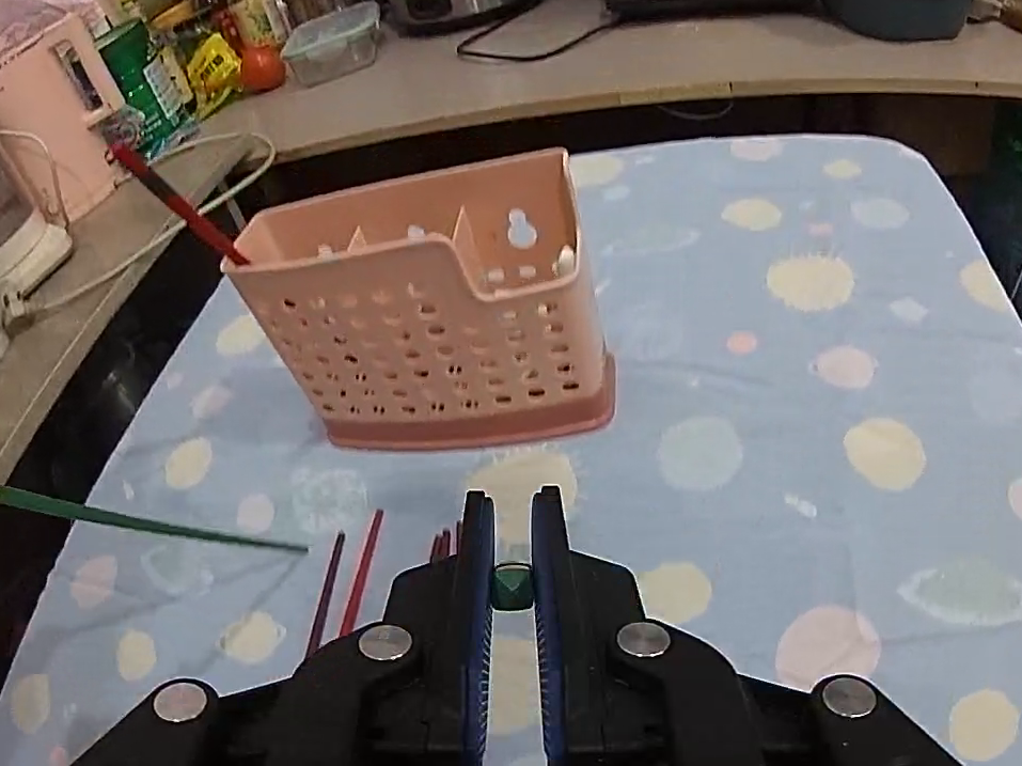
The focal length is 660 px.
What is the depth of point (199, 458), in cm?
44.4
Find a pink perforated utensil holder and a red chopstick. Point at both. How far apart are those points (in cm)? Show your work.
Pink perforated utensil holder: at (430, 309), depth ≈ 32.8 cm
Red chopstick: at (210, 236), depth ≈ 31.0 cm
Offset across the image ≈ 12.0 cm
Depth offset = 32.8 - 31.0 = 1.8 cm
Distance = sqrt(offset across the image^2 + depth offset^2) = sqrt(12.0^2 + 1.8^2) = 12.1 cm
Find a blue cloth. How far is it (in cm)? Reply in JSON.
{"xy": [839, 468], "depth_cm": 31.3}
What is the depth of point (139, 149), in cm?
84.0
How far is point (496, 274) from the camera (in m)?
0.38
